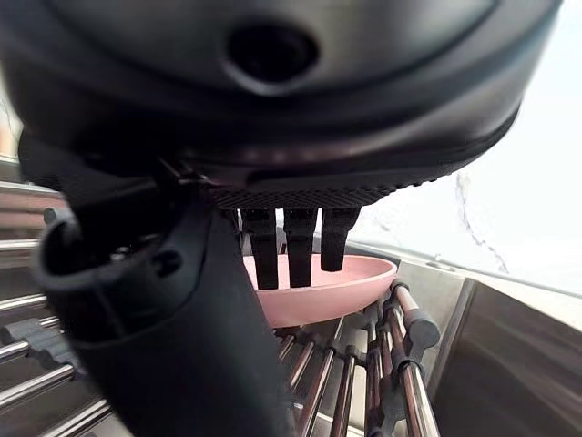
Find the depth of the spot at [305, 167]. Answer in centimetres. 6.3 cm
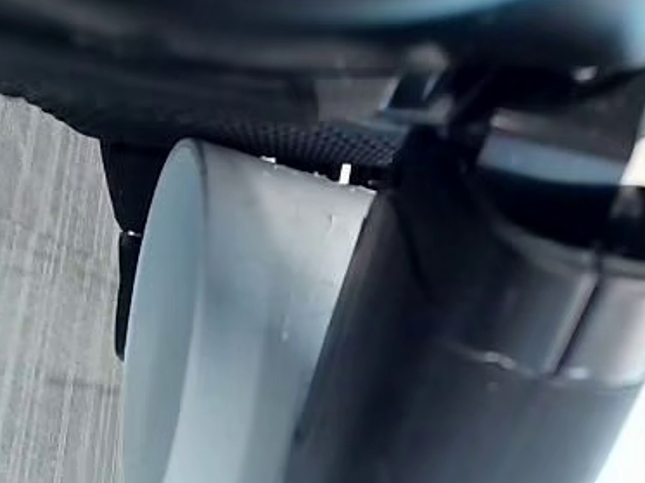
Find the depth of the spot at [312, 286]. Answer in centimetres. 9.3 cm
